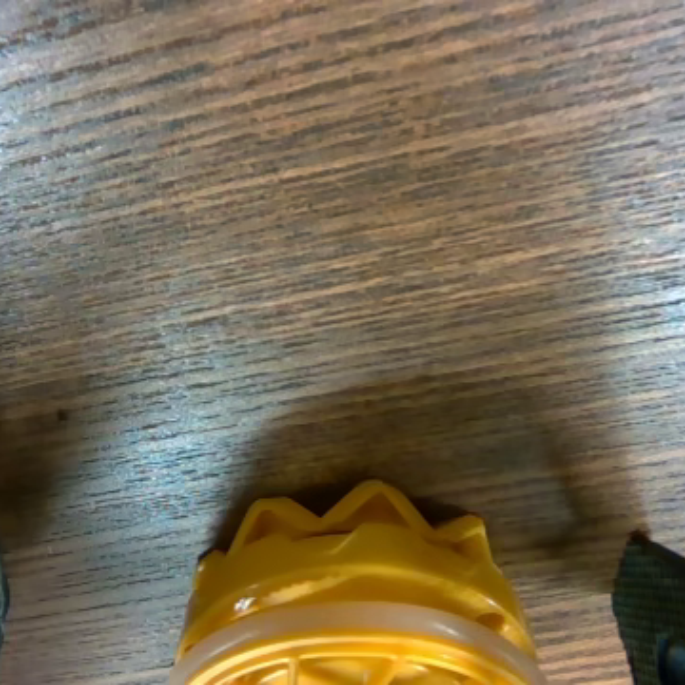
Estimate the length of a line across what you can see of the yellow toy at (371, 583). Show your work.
Physical size ≈ 4.3 cm
Opposite edges: (195, 583), (507, 583)
Size in the image = 507 - 195 = 312 px
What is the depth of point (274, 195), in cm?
6.7
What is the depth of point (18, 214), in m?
0.068
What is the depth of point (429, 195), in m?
0.066
